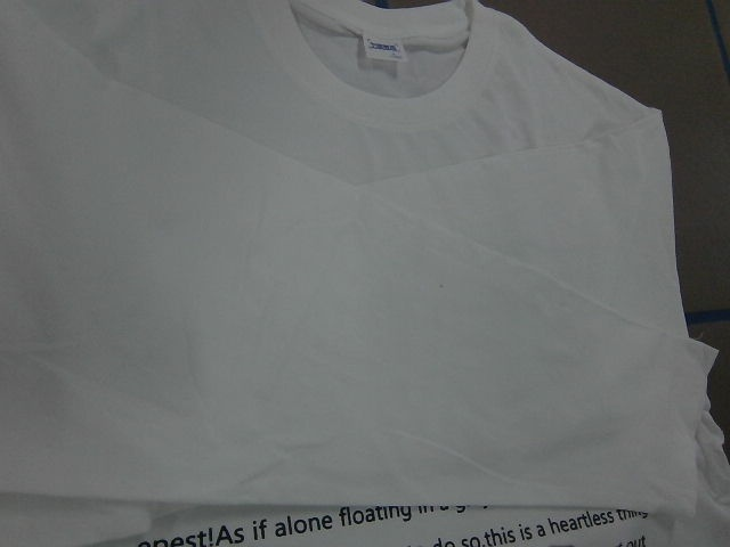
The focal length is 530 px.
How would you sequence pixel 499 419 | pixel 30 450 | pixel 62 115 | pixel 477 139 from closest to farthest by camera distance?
pixel 30 450
pixel 62 115
pixel 499 419
pixel 477 139

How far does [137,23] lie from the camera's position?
1.009 feet

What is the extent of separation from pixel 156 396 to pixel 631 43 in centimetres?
50.0

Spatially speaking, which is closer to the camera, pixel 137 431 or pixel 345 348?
pixel 137 431

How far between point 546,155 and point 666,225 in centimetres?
12.9

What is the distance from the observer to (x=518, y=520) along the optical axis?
0.323 m

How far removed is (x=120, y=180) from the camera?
28.2 cm

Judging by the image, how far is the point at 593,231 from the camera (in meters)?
0.407

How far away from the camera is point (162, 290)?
0.903 feet

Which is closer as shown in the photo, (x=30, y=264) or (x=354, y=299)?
(x=30, y=264)

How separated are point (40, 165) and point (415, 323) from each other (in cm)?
22.2

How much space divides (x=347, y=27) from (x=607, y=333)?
0.285 m

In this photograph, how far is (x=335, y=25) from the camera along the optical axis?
1.189ft

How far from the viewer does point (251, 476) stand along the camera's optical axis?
0.267 meters

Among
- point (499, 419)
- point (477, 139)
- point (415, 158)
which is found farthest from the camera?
point (477, 139)

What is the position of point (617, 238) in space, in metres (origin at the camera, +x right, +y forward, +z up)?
(0.197, 0.415, 0.030)

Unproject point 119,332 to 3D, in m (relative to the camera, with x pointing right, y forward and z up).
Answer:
(-0.122, 0.262, -0.028)

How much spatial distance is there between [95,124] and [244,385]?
0.161 m

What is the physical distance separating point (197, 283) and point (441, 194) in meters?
0.172

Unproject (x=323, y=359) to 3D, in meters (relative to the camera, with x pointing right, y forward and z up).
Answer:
(-0.024, 0.299, -0.047)

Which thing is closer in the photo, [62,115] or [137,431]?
[137,431]

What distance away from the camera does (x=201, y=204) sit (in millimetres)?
295

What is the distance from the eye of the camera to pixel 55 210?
26.6 cm
